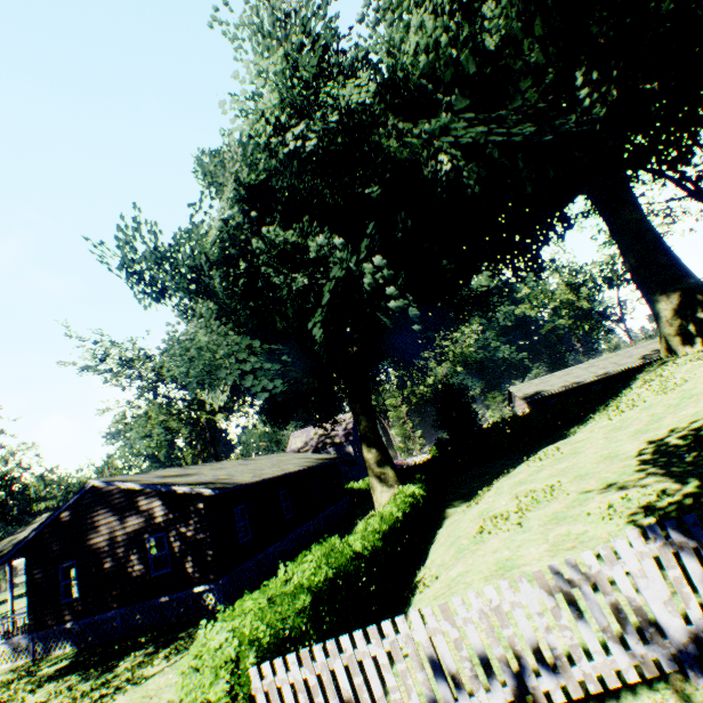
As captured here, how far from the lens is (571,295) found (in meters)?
56.0

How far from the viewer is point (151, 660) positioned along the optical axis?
455 inches

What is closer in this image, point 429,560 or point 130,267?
point 429,560

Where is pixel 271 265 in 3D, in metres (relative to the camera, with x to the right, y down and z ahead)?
(-3.28, -3.47, 14.72)

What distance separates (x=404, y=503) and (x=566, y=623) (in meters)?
12.1

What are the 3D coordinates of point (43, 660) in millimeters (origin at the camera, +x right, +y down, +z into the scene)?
(-13436, 13465, 15581)

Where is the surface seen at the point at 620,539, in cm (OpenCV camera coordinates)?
(300, 210, 413)

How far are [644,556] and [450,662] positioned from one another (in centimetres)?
249

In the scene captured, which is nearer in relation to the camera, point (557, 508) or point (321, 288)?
point (557, 508)

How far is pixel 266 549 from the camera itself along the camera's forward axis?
61.4 feet

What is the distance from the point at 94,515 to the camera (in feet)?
55.3

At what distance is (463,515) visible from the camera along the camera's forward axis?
12993 mm

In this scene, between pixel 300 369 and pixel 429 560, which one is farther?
pixel 300 369

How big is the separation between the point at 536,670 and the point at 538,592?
1.62 m

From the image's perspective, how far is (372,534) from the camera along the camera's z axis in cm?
1096

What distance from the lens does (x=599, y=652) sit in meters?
3.95

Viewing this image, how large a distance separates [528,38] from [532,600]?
679 inches

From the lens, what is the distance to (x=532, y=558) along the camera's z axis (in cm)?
734

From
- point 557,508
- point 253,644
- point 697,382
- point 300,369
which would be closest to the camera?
point 253,644

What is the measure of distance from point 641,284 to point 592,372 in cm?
3076

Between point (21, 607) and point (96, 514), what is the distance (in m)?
38.5

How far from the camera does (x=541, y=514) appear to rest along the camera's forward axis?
9.03 metres

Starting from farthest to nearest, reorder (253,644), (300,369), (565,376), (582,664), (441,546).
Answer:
(565,376) → (300,369) → (441,546) → (253,644) → (582,664)
